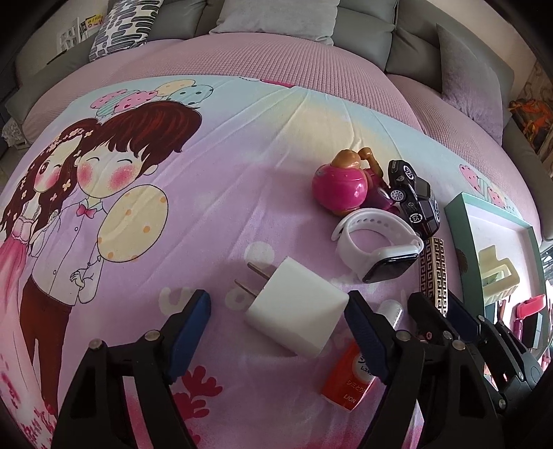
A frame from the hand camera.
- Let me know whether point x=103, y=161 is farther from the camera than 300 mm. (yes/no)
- no
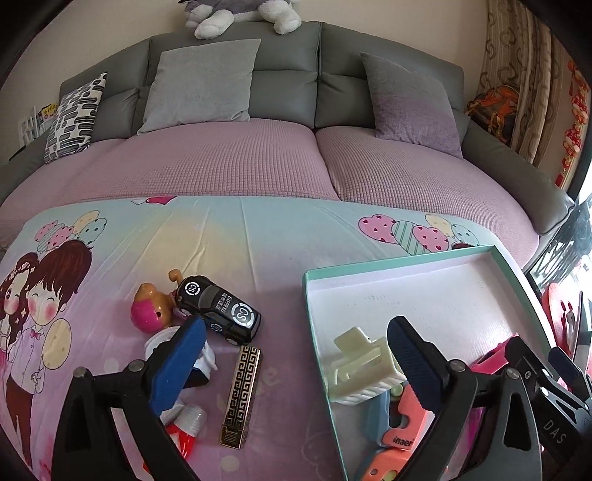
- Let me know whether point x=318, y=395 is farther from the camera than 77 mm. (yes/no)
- yes
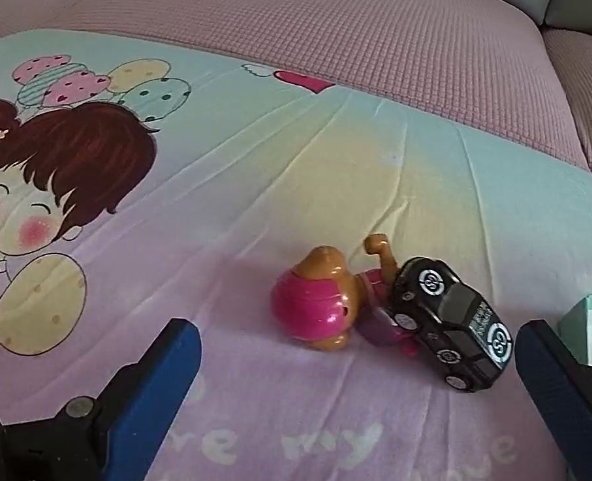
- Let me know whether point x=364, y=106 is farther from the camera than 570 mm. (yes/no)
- no
